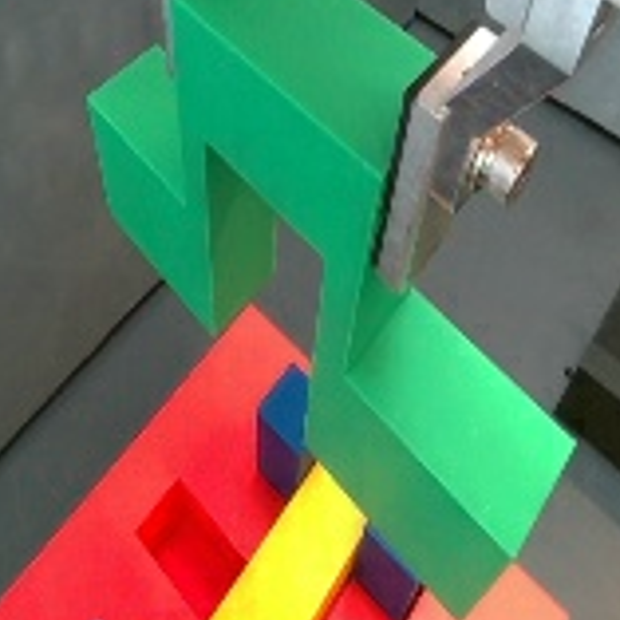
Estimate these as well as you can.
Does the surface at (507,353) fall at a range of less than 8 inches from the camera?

no

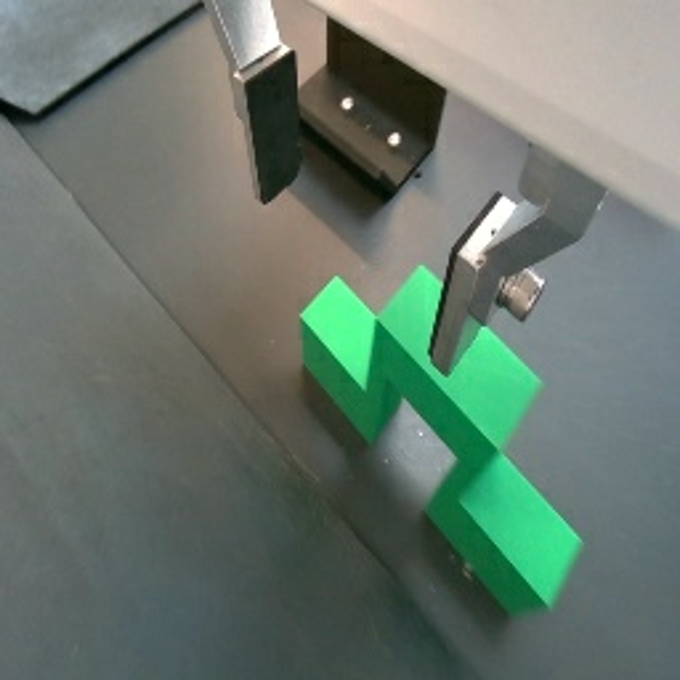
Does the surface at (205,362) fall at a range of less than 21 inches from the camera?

yes

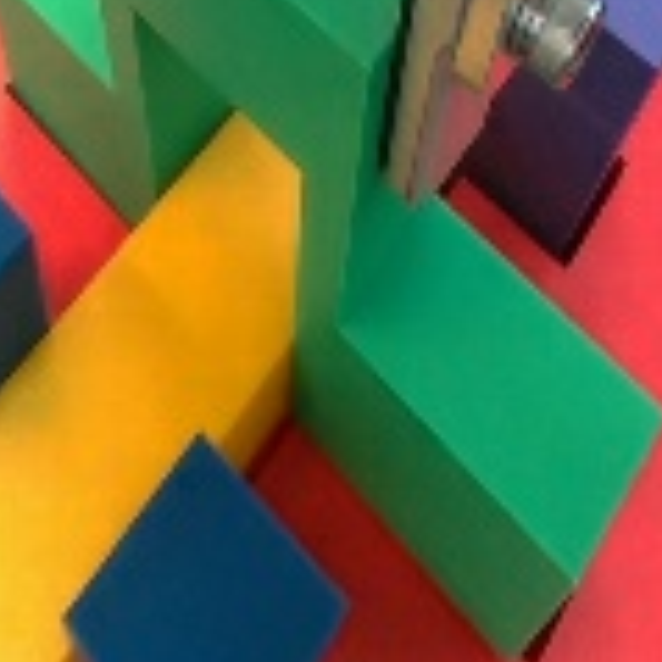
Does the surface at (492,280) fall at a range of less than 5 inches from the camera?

no

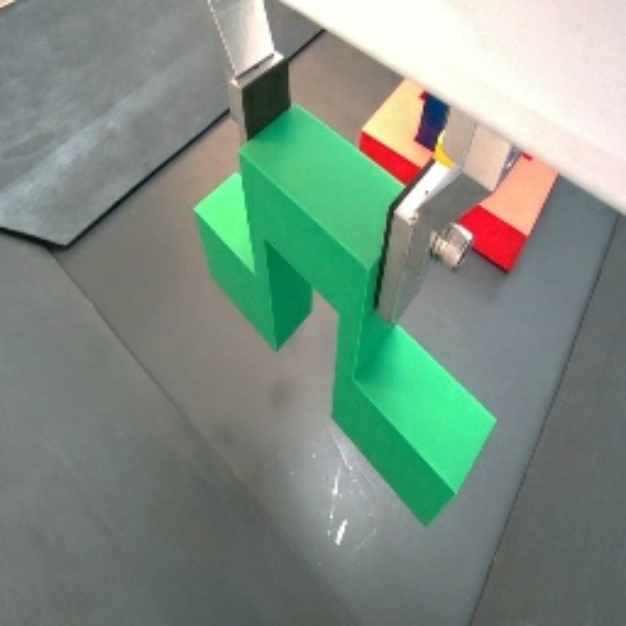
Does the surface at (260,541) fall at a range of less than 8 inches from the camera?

no

